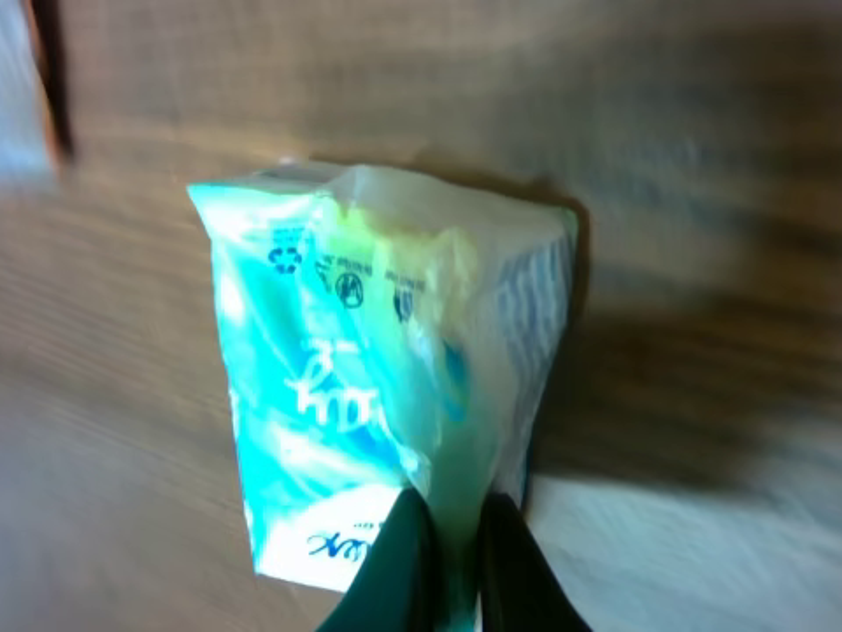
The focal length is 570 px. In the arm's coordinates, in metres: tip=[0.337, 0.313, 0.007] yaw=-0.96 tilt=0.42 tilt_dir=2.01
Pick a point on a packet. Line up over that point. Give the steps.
Packet: at (393, 272)
Going straight down, the gripper lands at: (470, 522)
Gap right in the image ≈ -0.008 m
Gap up in the image ≈ 0.045 m
Image right, in the arm's axes = (cos(yaw), sin(yaw)) = (cos(-0.96), sin(-0.96)) = (0.574, -0.819)
Image up, in the arm's axes = (-sin(yaw), cos(yaw)) = (0.819, 0.574)
Move = gap right × image right + gap up × image up = -0.008 × (0.574, -0.819) + 0.045 × (0.819, 0.574) = (0.032, 0.032) m
Goal = tip + move = (0.337, 0.313) + (0.032, 0.032) = (0.369, 0.345) m
Length of the move = √(0.032² + 0.032²) = 0.045 m
Lined up already (within 0.02 m)? 0.045 ≥ 0.02, so no
